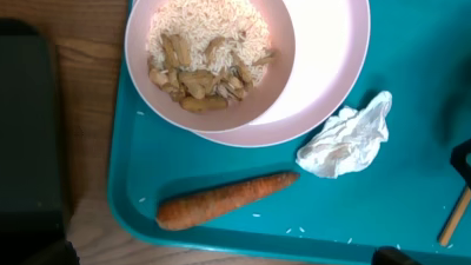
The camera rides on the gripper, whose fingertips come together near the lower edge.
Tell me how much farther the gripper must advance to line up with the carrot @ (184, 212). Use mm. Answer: 184 millimeters
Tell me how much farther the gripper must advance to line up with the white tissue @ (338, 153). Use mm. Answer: 207 millimeters
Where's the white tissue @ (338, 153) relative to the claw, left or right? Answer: Right
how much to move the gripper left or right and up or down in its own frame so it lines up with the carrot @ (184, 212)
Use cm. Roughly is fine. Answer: Left: 3 centimeters, down: 13 centimeters
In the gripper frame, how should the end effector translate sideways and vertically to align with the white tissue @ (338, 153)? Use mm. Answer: Right: 94 millimeters, down: 90 millimeters
